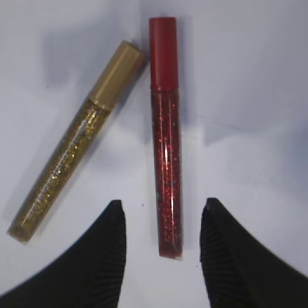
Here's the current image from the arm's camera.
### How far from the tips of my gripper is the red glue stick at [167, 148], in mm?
44 millimeters.

